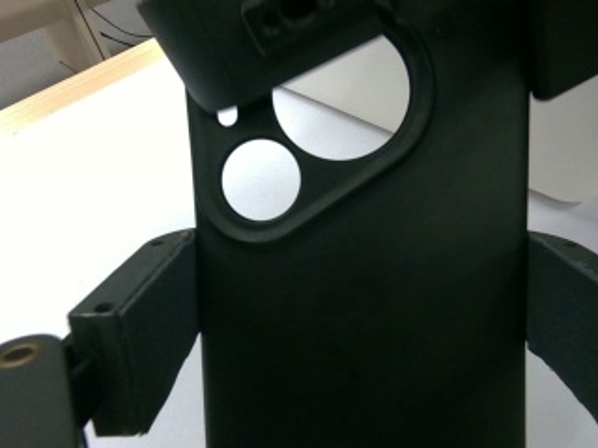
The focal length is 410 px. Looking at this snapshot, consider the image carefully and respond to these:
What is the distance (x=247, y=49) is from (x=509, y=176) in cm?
5.8

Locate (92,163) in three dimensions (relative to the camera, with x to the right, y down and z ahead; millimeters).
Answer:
(-155, -46, 313)

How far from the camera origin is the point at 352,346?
0.280ft

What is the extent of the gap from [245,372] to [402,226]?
0.046 metres

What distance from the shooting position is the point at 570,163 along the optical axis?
207 mm

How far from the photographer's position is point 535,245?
0.080 meters

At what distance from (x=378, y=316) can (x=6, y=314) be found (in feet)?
0.756

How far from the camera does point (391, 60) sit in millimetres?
243

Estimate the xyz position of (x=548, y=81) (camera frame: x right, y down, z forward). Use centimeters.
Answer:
(4.9, -2.8, 7.6)

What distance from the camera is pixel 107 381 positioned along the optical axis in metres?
0.068

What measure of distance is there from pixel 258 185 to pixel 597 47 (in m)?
0.219

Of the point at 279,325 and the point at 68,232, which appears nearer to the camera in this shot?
the point at 279,325

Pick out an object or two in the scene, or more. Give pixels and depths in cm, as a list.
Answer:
- black phone case [357,308]: 8.5 cm

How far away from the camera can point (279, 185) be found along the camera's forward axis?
27.4cm

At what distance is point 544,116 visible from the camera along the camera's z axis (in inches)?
7.86

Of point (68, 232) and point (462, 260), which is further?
point (68, 232)

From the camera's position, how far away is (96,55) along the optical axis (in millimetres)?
1517
